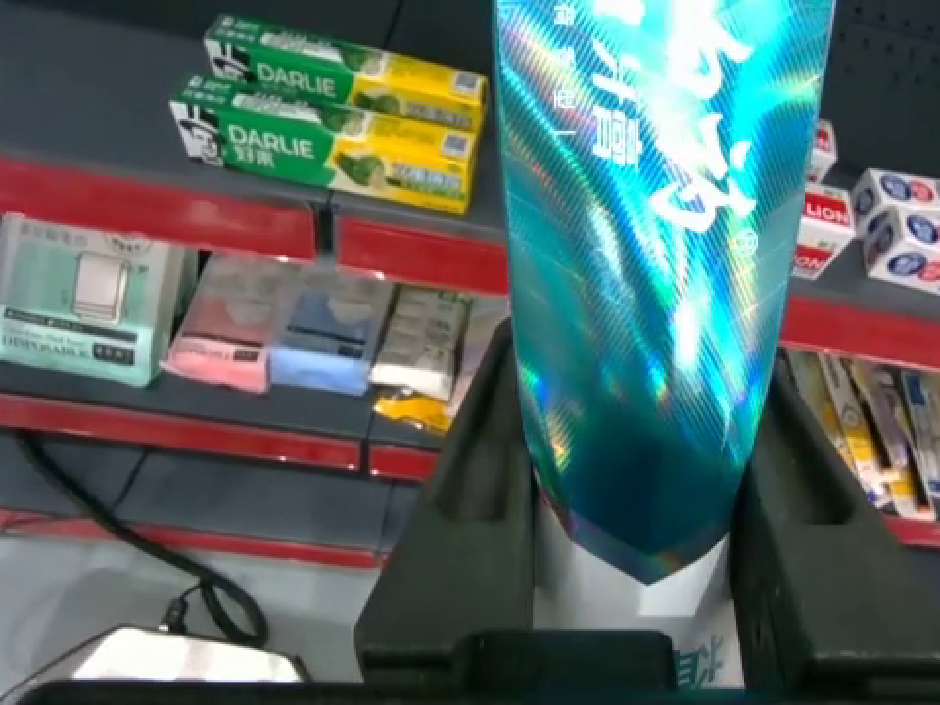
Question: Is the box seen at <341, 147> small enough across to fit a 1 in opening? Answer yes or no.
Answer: No

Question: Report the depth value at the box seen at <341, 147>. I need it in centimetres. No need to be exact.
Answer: Roughly 42 cm.

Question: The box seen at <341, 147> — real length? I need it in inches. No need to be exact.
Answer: 7 in or so.

